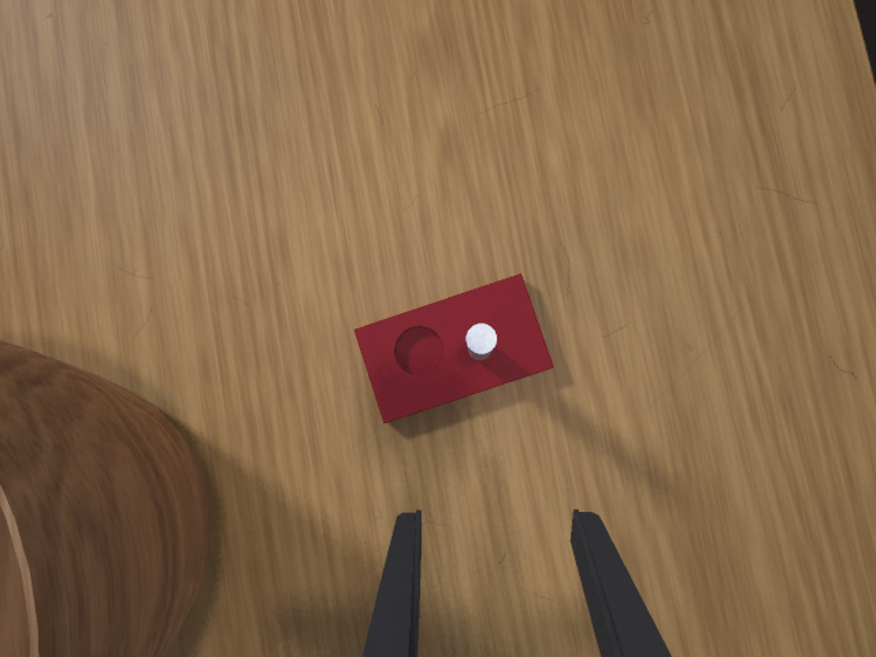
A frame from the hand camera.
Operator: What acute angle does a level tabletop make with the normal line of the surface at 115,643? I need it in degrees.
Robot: 6 degrees
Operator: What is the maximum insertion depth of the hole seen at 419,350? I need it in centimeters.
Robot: 0.6 cm
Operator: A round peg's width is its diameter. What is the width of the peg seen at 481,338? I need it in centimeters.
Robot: 1.0 cm
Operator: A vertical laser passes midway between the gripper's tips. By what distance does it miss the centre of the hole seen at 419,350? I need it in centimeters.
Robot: 4.8 cm
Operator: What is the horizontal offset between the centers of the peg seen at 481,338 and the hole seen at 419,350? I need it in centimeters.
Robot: 2.7 cm
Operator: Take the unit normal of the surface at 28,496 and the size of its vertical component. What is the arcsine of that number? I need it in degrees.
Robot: 3 degrees
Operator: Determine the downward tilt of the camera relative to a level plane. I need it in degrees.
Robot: 84 degrees
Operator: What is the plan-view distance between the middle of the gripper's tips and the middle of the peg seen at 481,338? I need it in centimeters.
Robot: 4.0 cm
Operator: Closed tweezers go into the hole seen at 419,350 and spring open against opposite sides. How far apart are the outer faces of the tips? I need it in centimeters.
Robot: 2.2 cm
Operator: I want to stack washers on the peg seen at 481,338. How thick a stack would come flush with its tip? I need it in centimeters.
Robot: 6.9 cm
